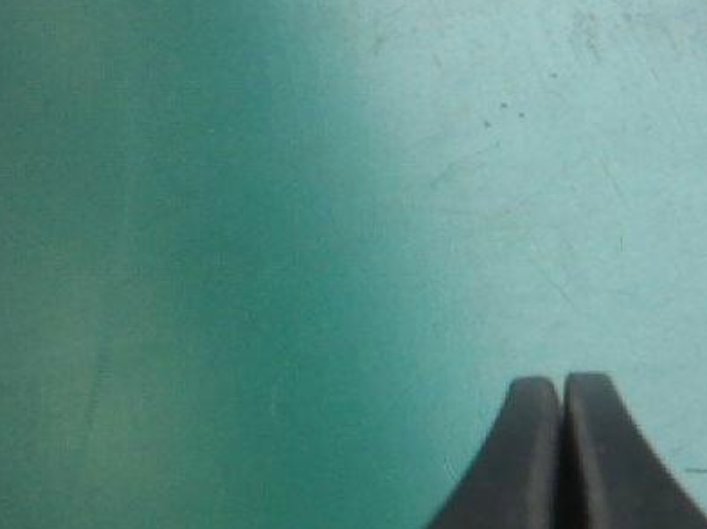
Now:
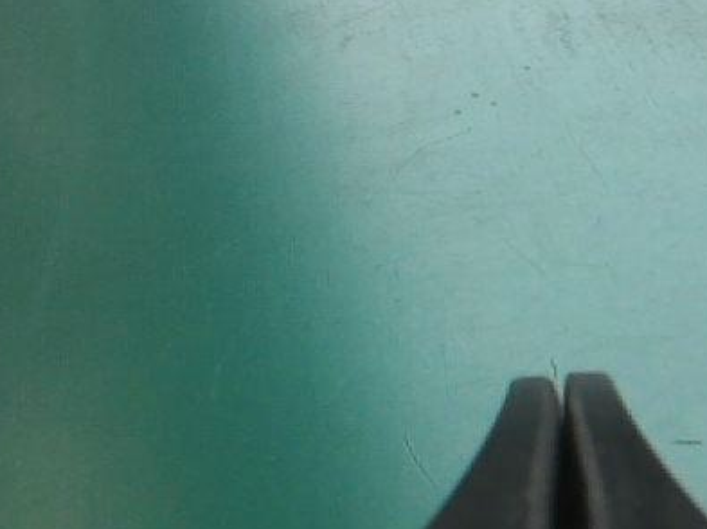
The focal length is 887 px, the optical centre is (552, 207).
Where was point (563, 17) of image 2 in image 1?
[590, 17]
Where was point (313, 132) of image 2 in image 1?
[351, 144]
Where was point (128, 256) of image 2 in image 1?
[188, 272]
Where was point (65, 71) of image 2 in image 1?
[113, 72]
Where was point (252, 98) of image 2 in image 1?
[292, 105]
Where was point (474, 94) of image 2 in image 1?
[502, 104]
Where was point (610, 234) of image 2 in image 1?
[631, 259]
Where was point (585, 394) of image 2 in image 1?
on the gripper
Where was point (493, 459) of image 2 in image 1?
on the gripper
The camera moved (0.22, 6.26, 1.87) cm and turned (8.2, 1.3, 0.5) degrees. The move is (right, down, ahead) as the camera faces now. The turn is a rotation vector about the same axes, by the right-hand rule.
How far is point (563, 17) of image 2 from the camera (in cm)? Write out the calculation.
In image 1: (590, 17)
Lens distortion: small
Without the rotation = (590, 17) rotated by (-8.2, -1.3, -0.5) degrees = (568, 147)
Disparity in y = 147 − 17 = 130 px
Pixels from centre = 147 − 207 = -60 px
Depth = (focal length × move down − pixels from centre × move ahead) / disparity = (887 × 6.26 − (-60) × 1.87) / 130 = (5552.62 − (-112.2)) / 130 = 5664.82 / 130 = 43.6 cm
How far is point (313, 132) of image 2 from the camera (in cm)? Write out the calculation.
In image 1: (351, 144)
Lens distortion: small
Without the rotation = (351, 144) rotated by (-8.2, -1.3, -0.5) degrees = (330, 273)
Disparity in y = 273 − 132 = 141 px
Pixels from centre = 273 − 207 = 66 px
Depth = (focal length × move down − pixels from centre × move ahead) / disparity = (887 × 6.26 − 66 × 1.87) / 141 = (5552.62 − 123.42) / 141 = 5429.2 / 141 = 38.5 cm
